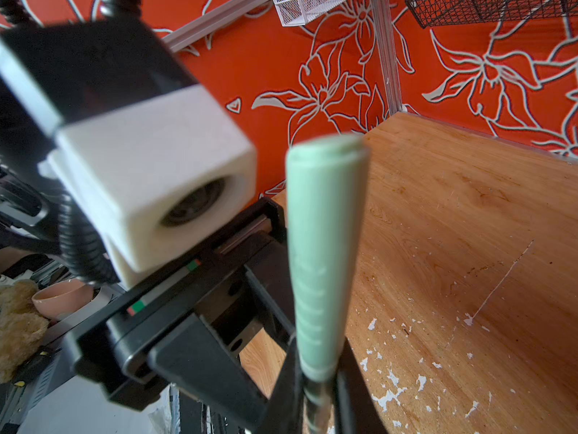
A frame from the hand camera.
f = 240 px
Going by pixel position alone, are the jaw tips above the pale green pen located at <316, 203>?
No.

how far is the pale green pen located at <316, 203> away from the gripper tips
From the fingertips, the distance to the pale green pen located at <316, 203> comes to 73 mm.

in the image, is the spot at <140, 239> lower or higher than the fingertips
In the image, the spot at <140, 239> appears higher than the fingertips.

